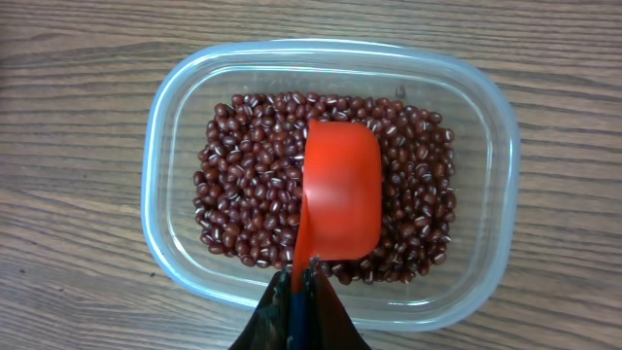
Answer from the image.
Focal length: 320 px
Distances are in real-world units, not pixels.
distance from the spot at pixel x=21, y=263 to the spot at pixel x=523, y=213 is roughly 13.9 in
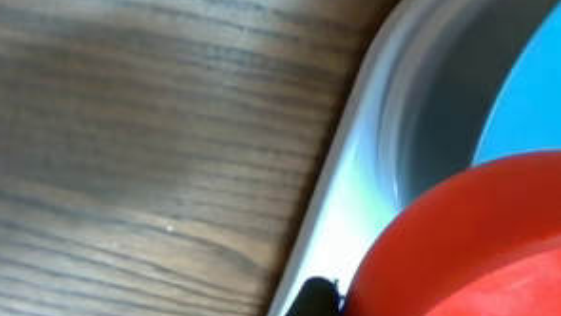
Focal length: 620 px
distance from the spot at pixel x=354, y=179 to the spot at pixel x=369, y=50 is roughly 2.0 in
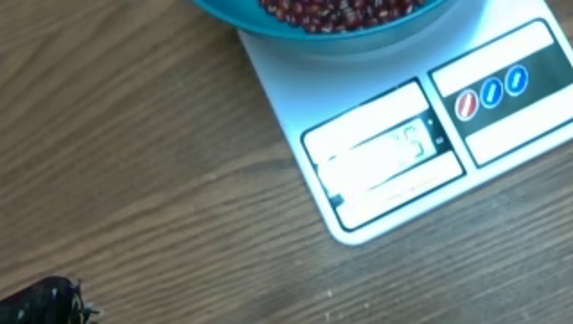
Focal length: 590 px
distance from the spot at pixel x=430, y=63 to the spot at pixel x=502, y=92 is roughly 1.5 in
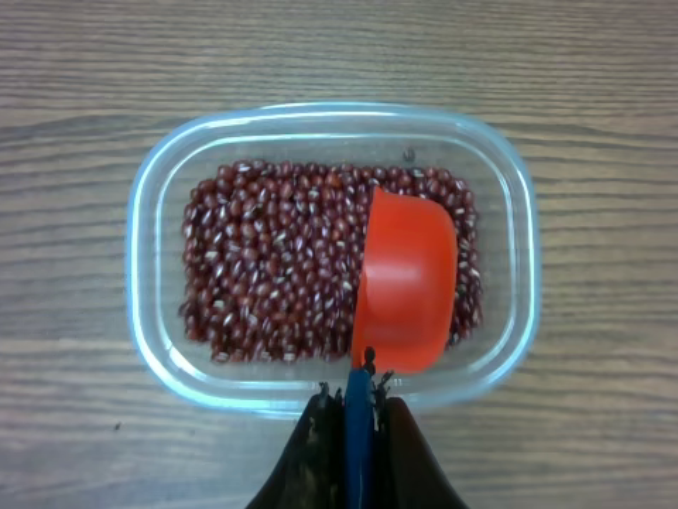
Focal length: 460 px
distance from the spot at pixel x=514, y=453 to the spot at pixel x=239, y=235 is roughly 7.3 in
